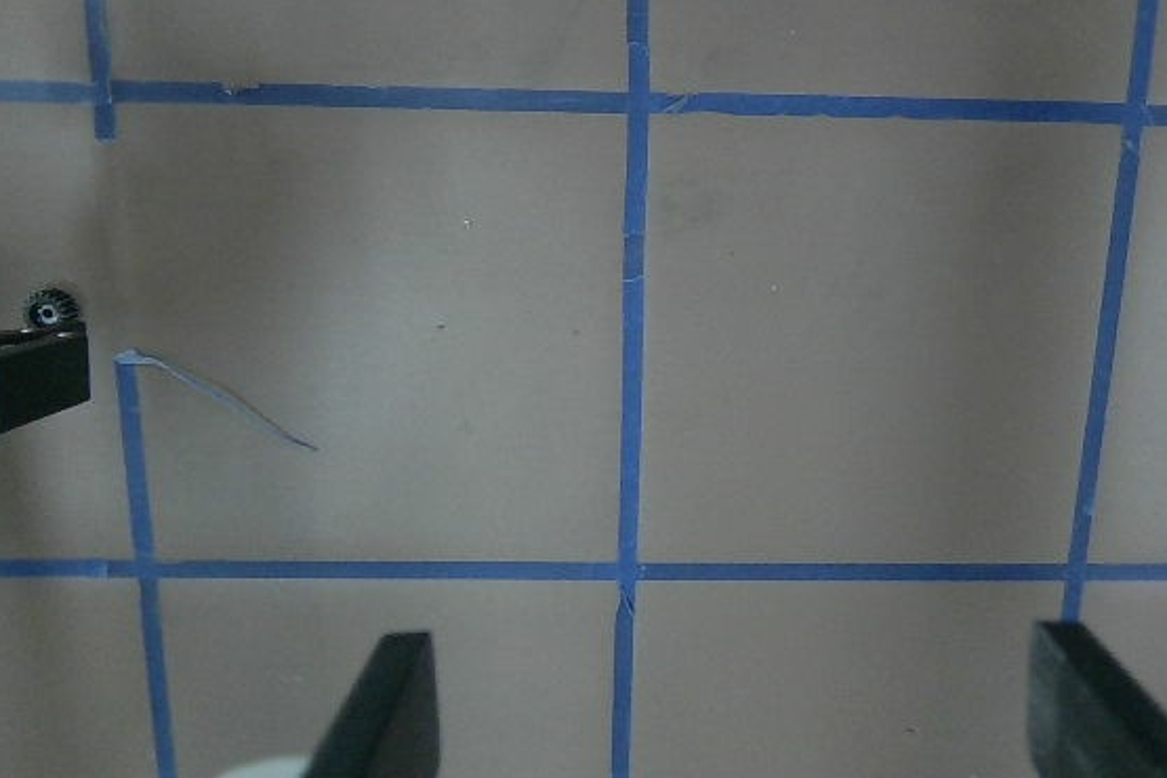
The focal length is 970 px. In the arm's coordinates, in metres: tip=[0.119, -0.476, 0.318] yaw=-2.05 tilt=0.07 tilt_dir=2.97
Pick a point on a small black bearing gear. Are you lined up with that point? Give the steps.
Small black bearing gear: pixel (49, 308)
Spot straight below the gripper: (666, 312)
Offset right in the image ≈ -0.295 m
Offset up in the image ≈ 0.010 m
Image right, in the arm's axes = (cos(yaw), sin(yaw)) = (cos(-2.05), sin(-2.05)) = (-0.461, -0.887)
Image up, in the arm's axes = (-sin(yaw), cos(yaw)) = (0.887, -0.461)
Move = offset right * image right + offset up * image up = -0.295 * (-0.461, -0.887) + 0.010 * (0.887, -0.461) = (0.145, 0.257) m
Goal = tip + move = (0.119, -0.476) + (0.145, 0.257) = (0.264, -0.219) m
Length of the move = sqrt(0.145^2 + 0.257^2) = 0.295 m
Lined up (within 0.02 m)? 0.295 >= 0.02, so no
